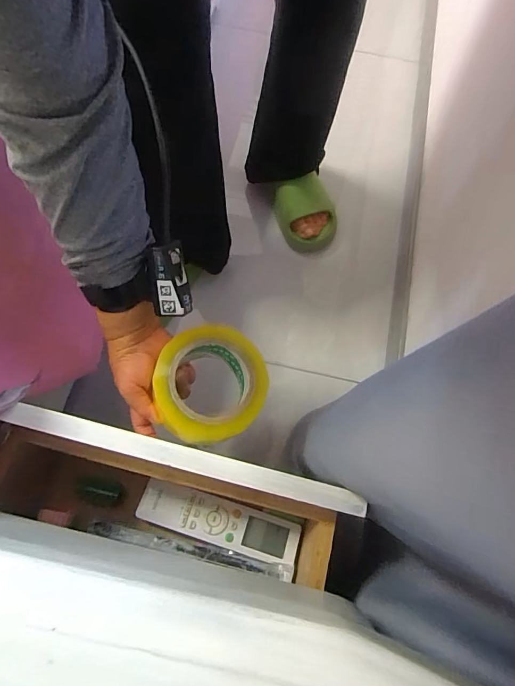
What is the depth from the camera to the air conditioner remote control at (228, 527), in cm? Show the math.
Edge pixels: (141, 497), (296, 548)
Actual span across the line of sight ≈ 19.1 cm
Span in pixels = √((296 − 141)² + (548 − 497)²) = 163 px
Focal length ≈ 390 px
Depth = focal length × actual span ÷ span in pixels = 390 × 19.1 ÷ 163 = 45.7 cm
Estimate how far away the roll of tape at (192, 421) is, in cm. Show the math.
Edge pixels: (208, 324), (208, 445)
Actual span across the line of sight ≈ 12.3 cm
Span in pixels = 445 − 324 = 121 px
Depth = focal length × actual span ÷ span in pixels = 390 × 12.3 ÷ 121 = 39.6 cm
